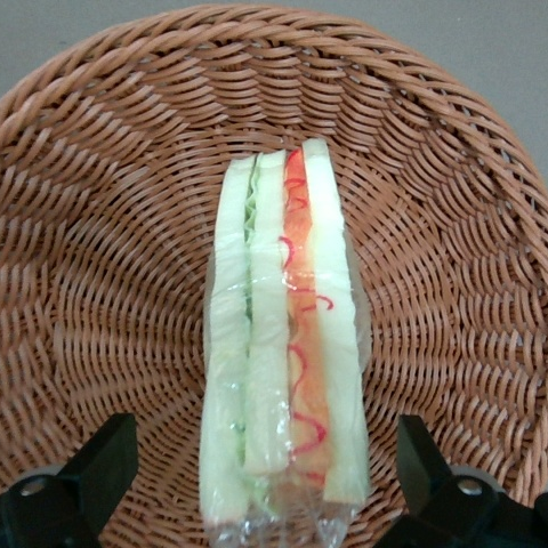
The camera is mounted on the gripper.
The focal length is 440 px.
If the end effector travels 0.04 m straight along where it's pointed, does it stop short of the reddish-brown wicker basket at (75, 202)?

yep

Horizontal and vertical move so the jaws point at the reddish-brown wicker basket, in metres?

Move the gripper 0.100 m to the left and 0.080 m up.

